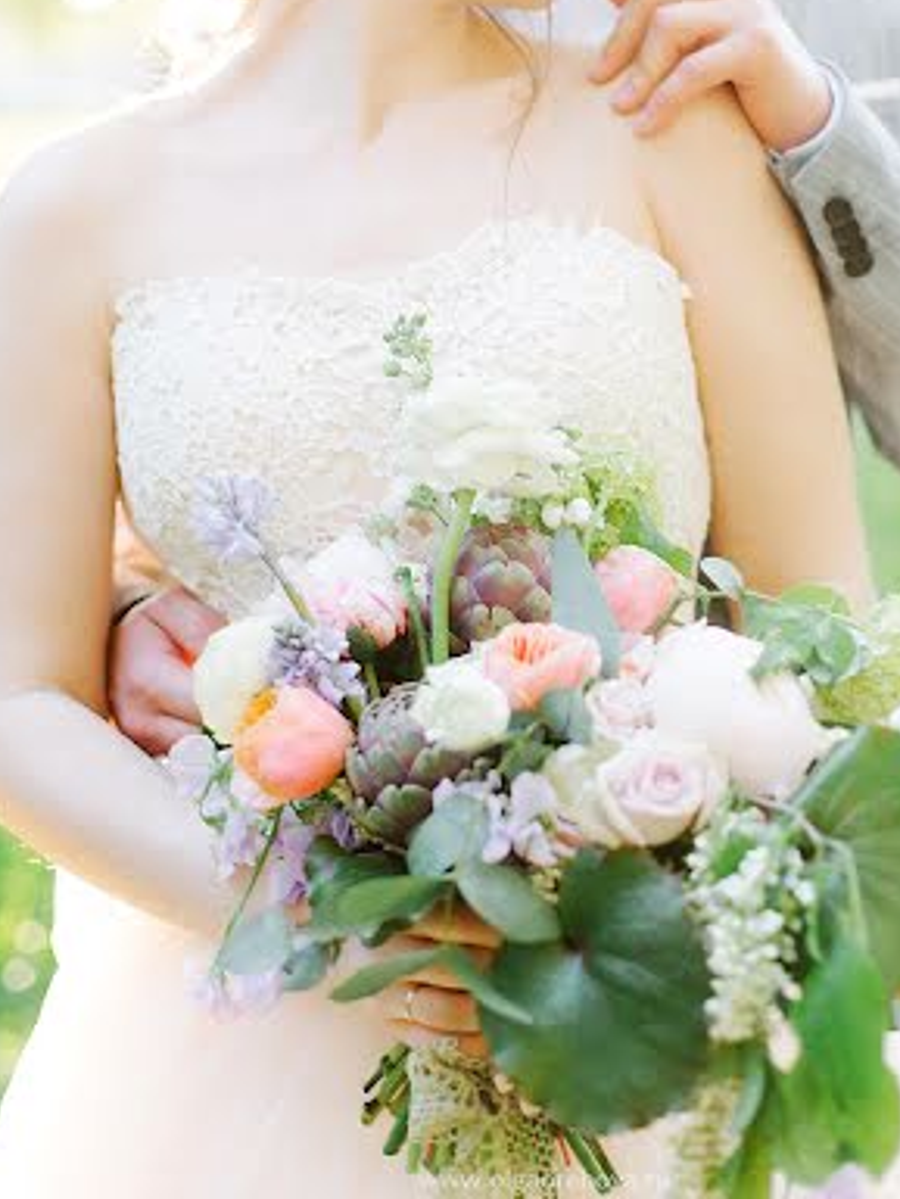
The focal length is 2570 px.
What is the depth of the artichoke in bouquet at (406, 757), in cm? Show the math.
Edges: (407, 686), (397, 847)
Real size ~ 12.6 cm
Size in the image = sqrt((407 - 397)**2 + (847 - 686)**2) = 161 px
Depth = focal length * real size / size in the image = 2570 * 12.6 / 161 = 201.1 cm
